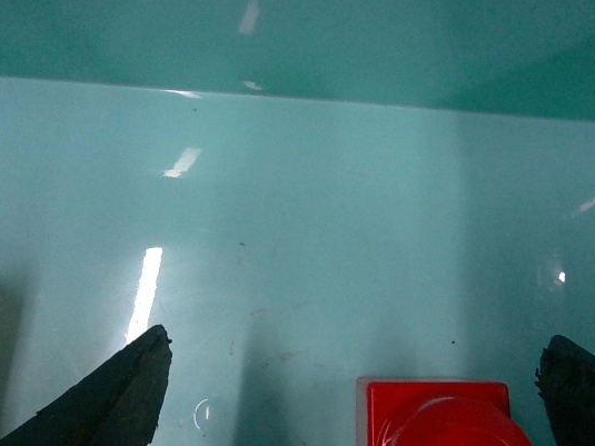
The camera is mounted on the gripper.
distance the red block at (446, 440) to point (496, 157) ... 4 inches
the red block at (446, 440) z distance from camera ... 3 inches
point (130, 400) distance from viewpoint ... 3 inches
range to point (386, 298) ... 5 inches
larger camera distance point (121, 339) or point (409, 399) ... Point (121, 339)
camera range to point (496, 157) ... 6 inches
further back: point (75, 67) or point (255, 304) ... Point (75, 67)
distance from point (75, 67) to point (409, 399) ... 6 inches
